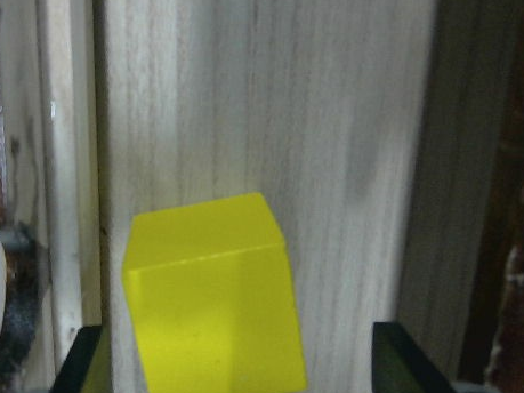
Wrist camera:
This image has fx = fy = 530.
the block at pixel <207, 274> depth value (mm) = 154
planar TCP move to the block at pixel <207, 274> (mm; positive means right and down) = [-9, -23]
